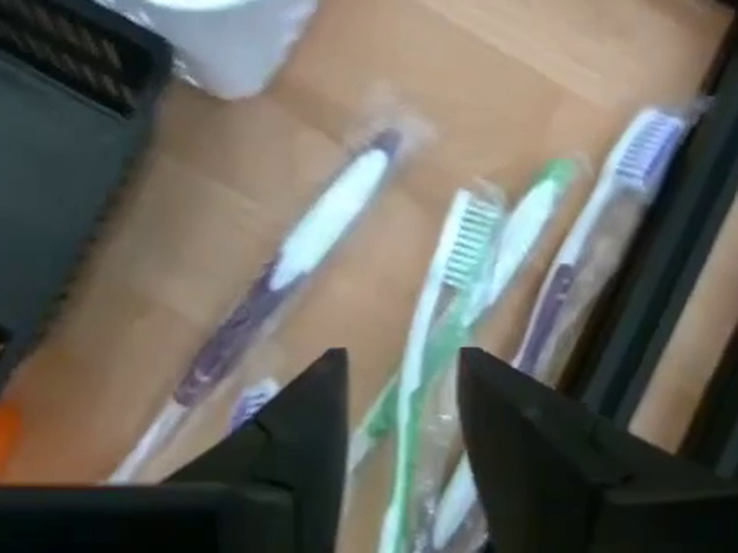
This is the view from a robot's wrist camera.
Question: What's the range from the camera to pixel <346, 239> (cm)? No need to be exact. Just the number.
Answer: 20

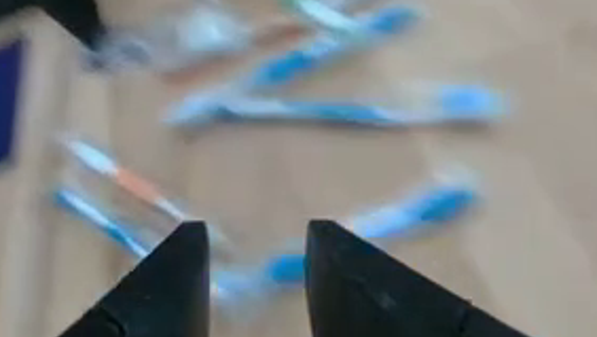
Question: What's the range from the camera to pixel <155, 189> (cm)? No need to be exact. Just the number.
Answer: 44

